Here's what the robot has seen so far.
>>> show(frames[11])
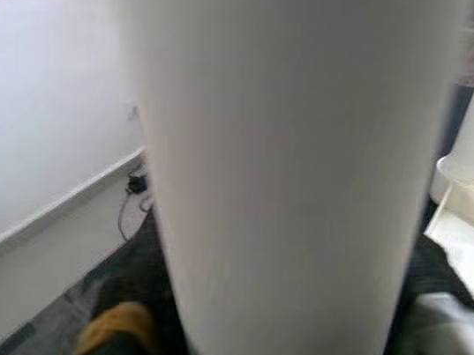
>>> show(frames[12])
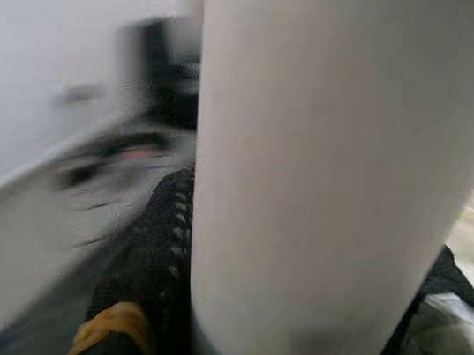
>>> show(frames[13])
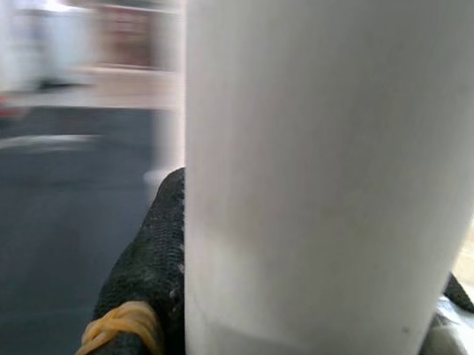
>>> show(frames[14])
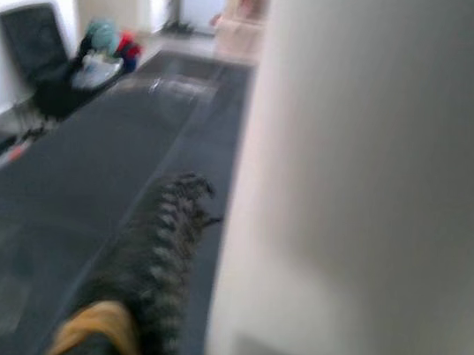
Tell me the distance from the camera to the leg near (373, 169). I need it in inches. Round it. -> 2 inches
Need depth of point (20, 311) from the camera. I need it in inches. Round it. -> 10 inches
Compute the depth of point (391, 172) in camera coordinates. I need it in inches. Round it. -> 2 inches
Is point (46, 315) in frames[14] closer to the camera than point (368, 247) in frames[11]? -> no
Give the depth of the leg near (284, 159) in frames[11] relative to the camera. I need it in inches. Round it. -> 2 inches
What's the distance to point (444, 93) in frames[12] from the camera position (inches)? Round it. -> 2 inches
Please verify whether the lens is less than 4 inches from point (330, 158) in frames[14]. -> yes
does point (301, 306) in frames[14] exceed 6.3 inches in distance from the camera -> no
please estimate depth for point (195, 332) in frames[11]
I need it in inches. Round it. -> 3 inches
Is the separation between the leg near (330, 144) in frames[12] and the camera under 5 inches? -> yes
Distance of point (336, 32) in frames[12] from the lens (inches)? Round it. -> 2 inches
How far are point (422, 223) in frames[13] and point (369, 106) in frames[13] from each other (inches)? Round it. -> 1 inch
